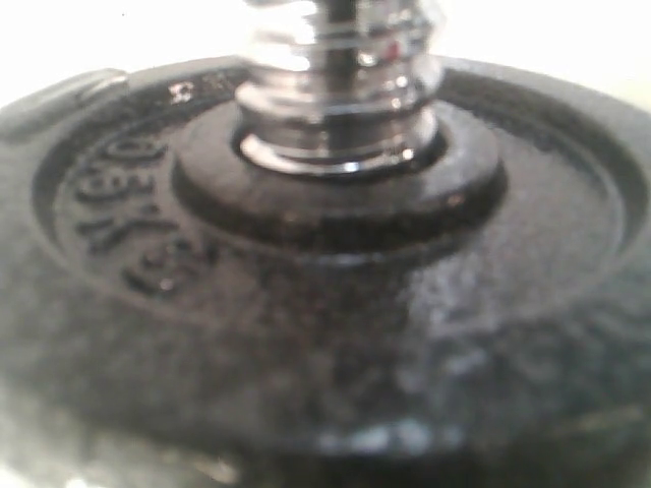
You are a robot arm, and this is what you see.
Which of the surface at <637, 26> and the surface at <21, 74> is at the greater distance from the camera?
The surface at <21, 74> lies farther out.

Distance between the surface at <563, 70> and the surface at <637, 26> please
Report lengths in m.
Roughly 0.033 m.

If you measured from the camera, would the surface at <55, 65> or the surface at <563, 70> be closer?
The closer one is the surface at <563, 70>.

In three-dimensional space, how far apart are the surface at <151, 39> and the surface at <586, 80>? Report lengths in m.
Estimated: 0.187 m.

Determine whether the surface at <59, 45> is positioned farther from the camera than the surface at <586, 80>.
yes

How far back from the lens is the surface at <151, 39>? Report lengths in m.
Looks like 0.232 m.

